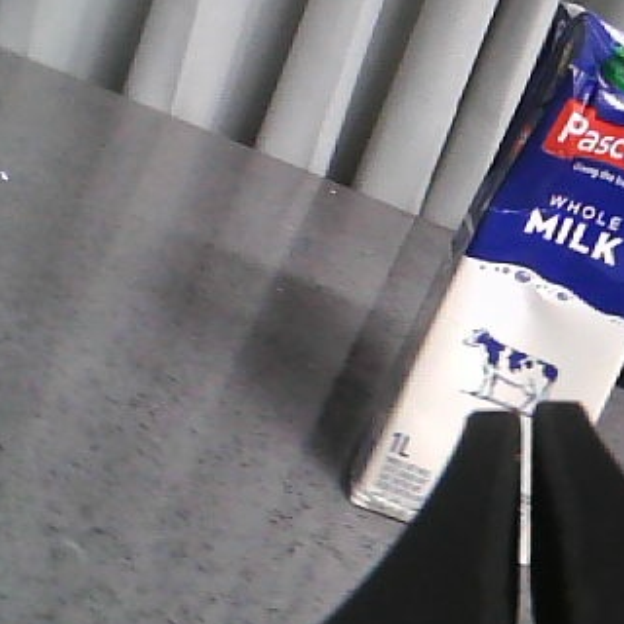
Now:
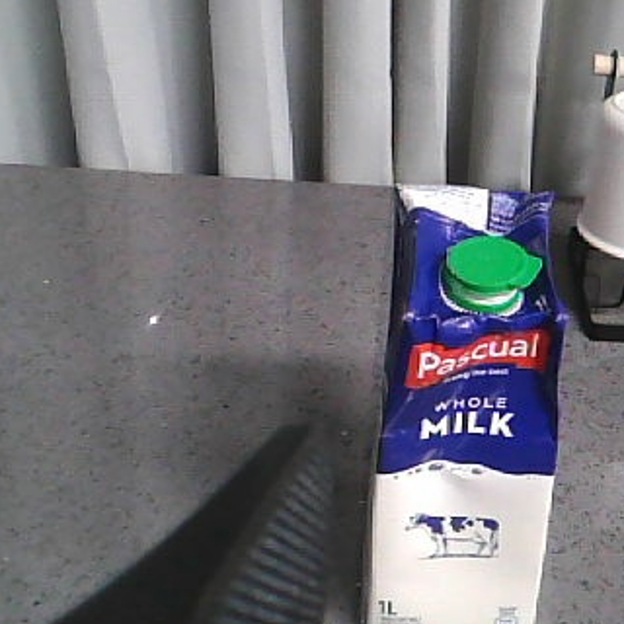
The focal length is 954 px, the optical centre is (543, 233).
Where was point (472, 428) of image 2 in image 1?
[576, 243]
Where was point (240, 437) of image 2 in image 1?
[241, 309]
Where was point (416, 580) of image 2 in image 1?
[444, 419]
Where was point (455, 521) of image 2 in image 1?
[514, 357]
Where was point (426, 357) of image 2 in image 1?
[574, 120]
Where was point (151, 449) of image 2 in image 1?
[146, 283]
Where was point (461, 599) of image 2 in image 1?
hidden
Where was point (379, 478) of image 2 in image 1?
[465, 262]
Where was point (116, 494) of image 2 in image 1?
[101, 298]
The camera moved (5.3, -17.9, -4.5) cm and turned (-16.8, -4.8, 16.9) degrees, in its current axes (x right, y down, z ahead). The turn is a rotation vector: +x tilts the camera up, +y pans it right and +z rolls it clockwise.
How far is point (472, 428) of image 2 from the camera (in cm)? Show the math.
Match in image 1: (576, 243)
Lens distortion: small
Without the rotation = (576, 243) rotated by (16.8, 4.8, -16.9) degrees = (618, -64)
Parallax in y = -64 - 428 = -492 px
Pixels from centre = -64 - 233 = -297 px
Depth = (focal length * move down - pixels from centre * move ahead) / parallax = (954 * (-17.9) - (-297) * (-4.5)) / (-492) = (-17076.6 - 1336.5) / (-492) = -18413.1 / (-492) = 37.4 cm
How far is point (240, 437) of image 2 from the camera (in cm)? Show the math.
Match in image 1: (241, 309)
Lens distortion: small
Without the rotation = (241, 309) rotated by (16.8, 4.8, -16.9) degrees = (318, 104)
Parallax in y = 104 - 437 = -333 px
Pixels from centre = 104 - 233 = -129 px
Depth = (focal length * move down - pixels from centre * move ahead) / parallax = (954 * (-17.9) - (-129) * (-4.5)) / (-333) = (-17076.6 - 580.5) / (-333) = -17657.1 / (-333) = 53.0 cm
